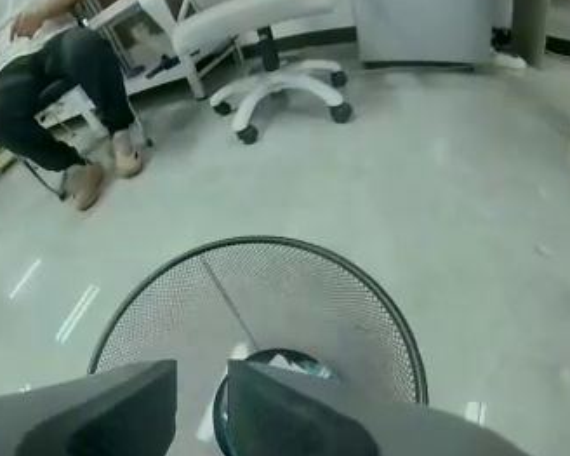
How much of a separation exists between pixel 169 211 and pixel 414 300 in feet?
2.00

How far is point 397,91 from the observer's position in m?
0.89

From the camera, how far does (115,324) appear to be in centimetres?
17.6

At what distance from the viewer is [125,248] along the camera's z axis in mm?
612

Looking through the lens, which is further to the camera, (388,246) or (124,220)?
(124,220)

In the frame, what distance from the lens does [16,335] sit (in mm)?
448

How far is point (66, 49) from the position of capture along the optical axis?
508mm

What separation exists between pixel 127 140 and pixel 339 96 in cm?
75.1

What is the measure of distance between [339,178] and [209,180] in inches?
14.13

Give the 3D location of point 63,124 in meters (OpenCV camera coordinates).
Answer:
(-1.855, -0.948, 1.656)

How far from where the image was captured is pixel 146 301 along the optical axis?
0.20 m

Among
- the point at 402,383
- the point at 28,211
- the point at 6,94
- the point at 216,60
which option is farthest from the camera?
the point at 216,60

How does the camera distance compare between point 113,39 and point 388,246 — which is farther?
point 113,39

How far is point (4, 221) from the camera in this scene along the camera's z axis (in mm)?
914

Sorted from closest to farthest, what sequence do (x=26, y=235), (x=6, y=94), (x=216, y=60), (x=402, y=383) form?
(x=402, y=383) < (x=6, y=94) < (x=26, y=235) < (x=216, y=60)

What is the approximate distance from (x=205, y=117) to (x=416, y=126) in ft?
2.59

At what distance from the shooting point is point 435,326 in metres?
0.40

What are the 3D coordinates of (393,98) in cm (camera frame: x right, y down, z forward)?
(38.2, -42.4, 85.9)

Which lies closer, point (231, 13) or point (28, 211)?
point (231, 13)

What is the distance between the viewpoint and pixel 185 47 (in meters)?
0.60

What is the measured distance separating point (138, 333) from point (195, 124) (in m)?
1.01

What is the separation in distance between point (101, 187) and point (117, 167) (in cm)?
12.2

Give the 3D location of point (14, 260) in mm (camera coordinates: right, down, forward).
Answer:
(-1038, 132, 672)
